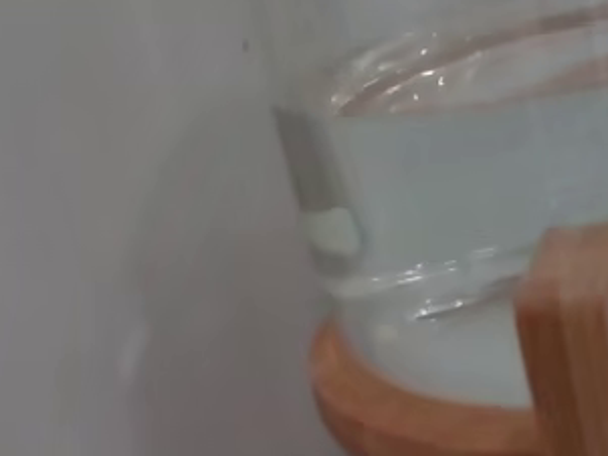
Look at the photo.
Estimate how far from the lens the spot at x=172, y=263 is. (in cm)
It's about 38.9 cm away.
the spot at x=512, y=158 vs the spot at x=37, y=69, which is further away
I think the spot at x=37, y=69.
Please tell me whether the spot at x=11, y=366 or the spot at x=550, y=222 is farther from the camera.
The spot at x=11, y=366 is further away.
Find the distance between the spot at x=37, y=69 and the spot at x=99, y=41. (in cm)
approx 2.3 cm
